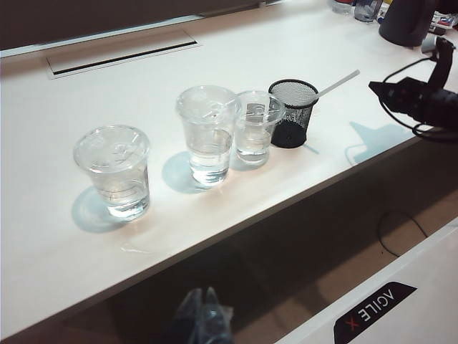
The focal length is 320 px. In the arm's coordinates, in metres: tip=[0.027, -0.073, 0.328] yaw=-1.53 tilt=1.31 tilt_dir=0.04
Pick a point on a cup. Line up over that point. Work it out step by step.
Cup: at (111, 153)
Going straight down, the gripper lands: below the image
Offset right in the image ≈ -0.155 m
Offset up in the image ≈ 0.283 m
Image right, in the arm's axes = (cos(yaw), sin(yaw)) = (cos(-1.53), sin(-1.53)) = (0.041, -0.999)
Image up, in the arm's axes = (-sin(yaw), cos(yaw)) = (0.999, 0.041)
Move = offset right · image right + offset up · image up = -0.155 · (0.041, -0.999) + 0.283 · (0.999, 0.041) = (0.276, 0.166) m
New position = tip + move = (0.027, -0.073) + (0.276, 0.166) = (0.303, 0.093) m
Length of the move = √(0.276² + 0.166²) = 0.322 m
Already lined up (within 0.02 m)? 0.322 ≥ 0.02, so no
